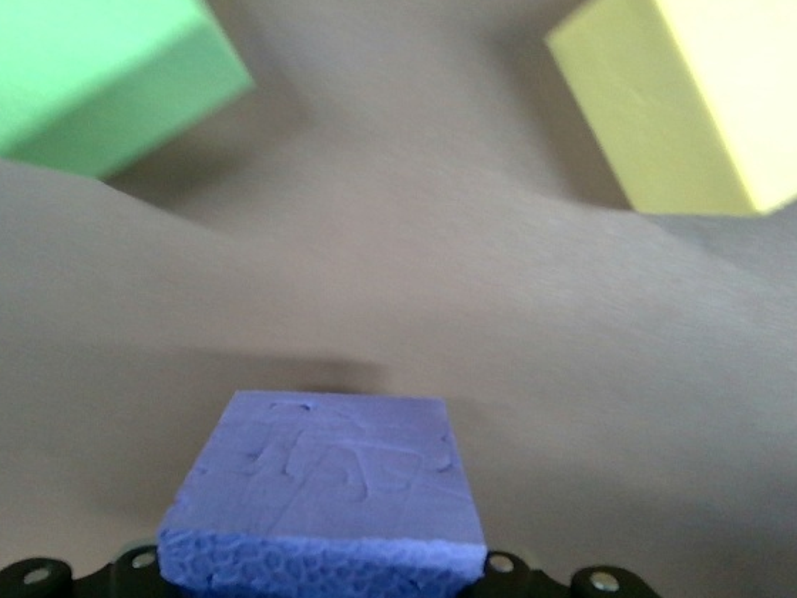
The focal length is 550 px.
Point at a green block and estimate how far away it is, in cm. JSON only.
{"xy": [70, 70], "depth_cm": 11.8}
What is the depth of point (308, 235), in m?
0.182
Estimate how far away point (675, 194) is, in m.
0.153
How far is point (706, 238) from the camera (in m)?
0.184
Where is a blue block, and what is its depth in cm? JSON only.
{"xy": [319, 531], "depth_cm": 9.6}
